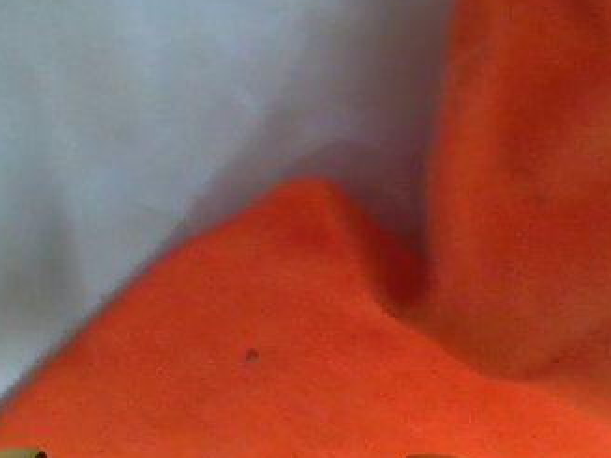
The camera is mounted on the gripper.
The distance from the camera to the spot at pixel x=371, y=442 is 13 centimeters.
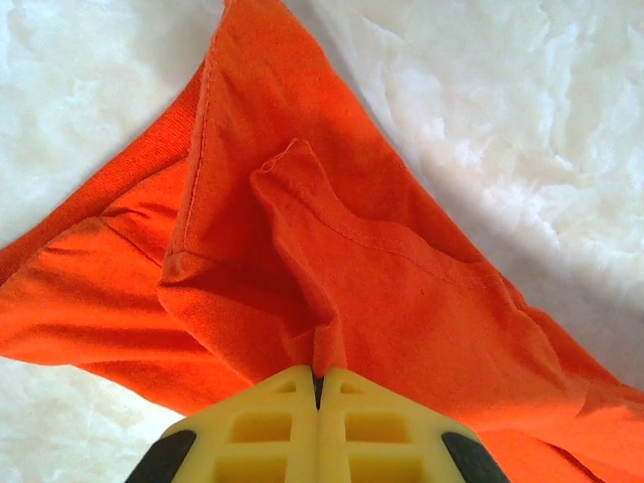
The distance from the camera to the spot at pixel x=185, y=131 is 17 centimeters.
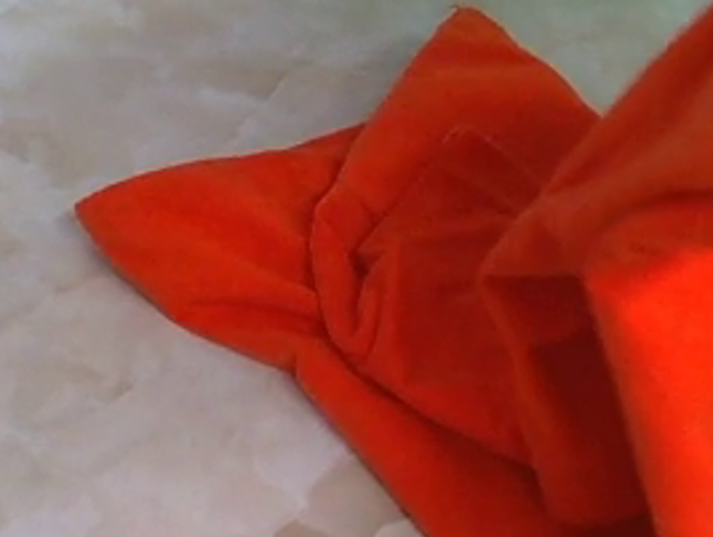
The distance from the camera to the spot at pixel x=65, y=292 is 33 centimeters.
